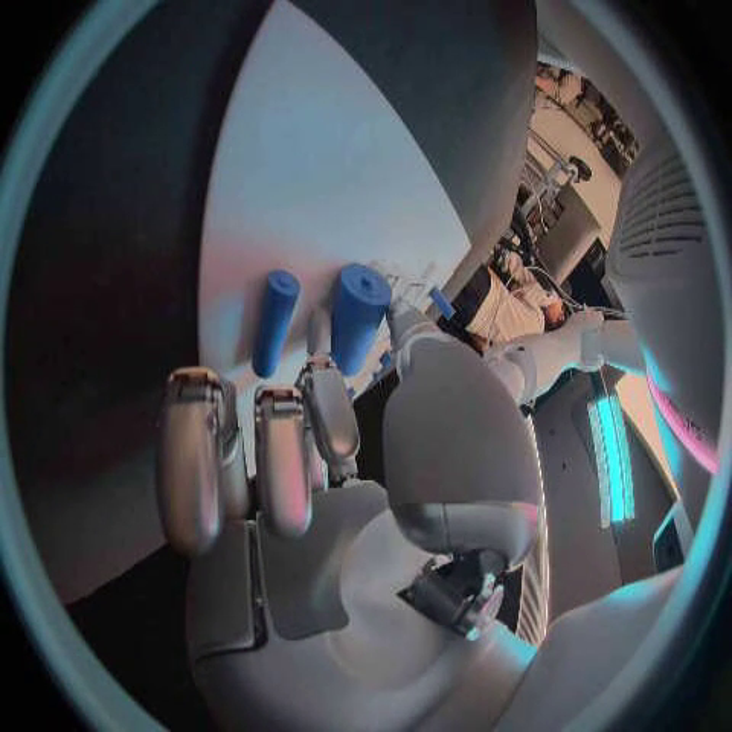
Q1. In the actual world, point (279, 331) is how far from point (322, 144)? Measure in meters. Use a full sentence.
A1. In the real scene, point (279, 331) and point (322, 144) are separated by 0.07 m, point to point.

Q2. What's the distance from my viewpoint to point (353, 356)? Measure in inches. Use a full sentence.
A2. The camera is separated from point (353, 356) by 6 in.

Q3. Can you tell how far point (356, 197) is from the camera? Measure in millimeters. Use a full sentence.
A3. From where the picture was taken, point (356, 197) is about 89 mm away.

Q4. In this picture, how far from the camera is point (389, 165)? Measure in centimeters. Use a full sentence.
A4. The distance from the camera to point (389, 165) is 9 cm.

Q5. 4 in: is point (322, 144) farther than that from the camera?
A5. no

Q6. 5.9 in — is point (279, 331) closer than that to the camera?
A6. yes

